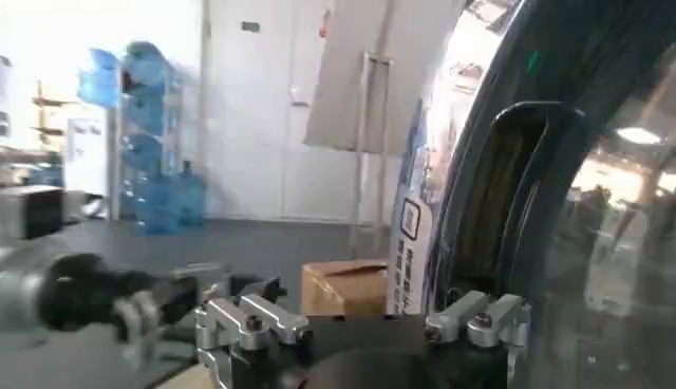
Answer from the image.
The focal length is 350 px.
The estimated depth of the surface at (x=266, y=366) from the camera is 11.8 cm.
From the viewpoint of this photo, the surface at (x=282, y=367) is 11.8 cm away.
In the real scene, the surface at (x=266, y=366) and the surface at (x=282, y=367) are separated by 0.5 cm, point to point.
